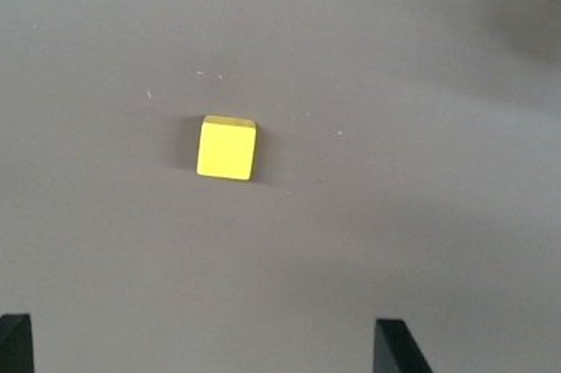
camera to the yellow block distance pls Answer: 533 millimetres
